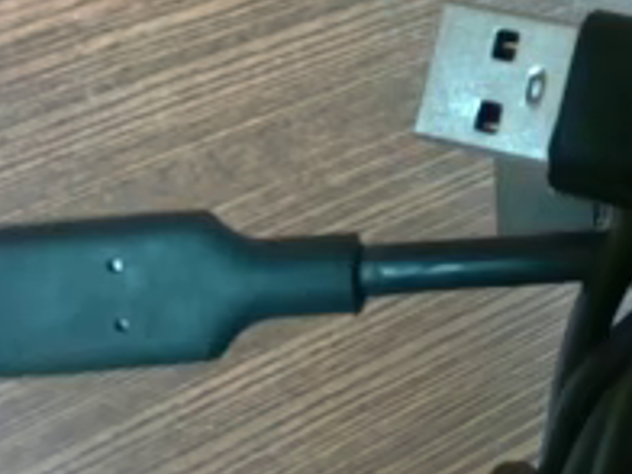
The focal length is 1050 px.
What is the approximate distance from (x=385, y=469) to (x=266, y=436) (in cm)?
2.8

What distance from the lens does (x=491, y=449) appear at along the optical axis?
253mm

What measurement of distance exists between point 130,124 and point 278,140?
31 millimetres

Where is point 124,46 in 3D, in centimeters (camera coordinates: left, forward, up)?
(3.9, 23.4, 4.0)

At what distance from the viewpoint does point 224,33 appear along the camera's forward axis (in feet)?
0.781

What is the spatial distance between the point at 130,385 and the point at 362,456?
0.173 feet

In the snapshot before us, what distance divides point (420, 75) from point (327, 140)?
28 millimetres

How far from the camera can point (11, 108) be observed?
23.0 cm

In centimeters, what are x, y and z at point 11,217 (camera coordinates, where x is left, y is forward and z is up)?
(5.8, 23.1, 0.5)

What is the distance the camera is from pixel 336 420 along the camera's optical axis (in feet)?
0.806

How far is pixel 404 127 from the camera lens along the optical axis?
0.246 m

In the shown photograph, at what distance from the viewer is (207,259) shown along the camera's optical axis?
88 millimetres

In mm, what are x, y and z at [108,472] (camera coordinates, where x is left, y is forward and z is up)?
(40, 237, -48)

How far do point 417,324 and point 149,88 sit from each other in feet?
0.259

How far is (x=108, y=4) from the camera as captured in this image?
0.764 feet

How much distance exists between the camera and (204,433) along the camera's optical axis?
240mm

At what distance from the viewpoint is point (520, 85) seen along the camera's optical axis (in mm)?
84
